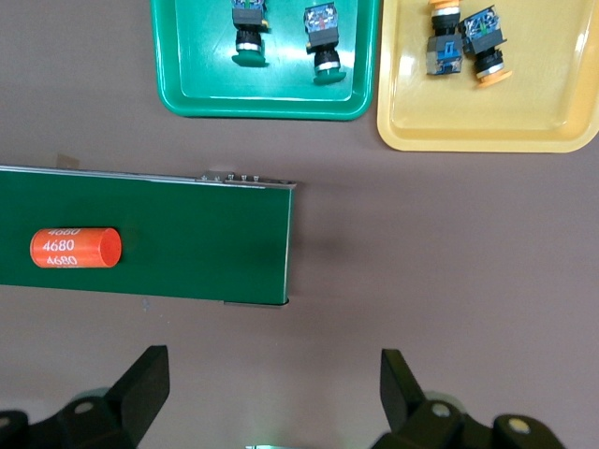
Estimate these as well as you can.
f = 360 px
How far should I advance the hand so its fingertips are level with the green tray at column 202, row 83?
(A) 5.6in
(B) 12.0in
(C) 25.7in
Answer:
B
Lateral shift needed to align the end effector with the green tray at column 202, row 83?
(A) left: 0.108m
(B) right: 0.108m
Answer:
A
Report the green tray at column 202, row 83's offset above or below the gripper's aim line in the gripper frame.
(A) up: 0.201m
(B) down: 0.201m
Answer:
A
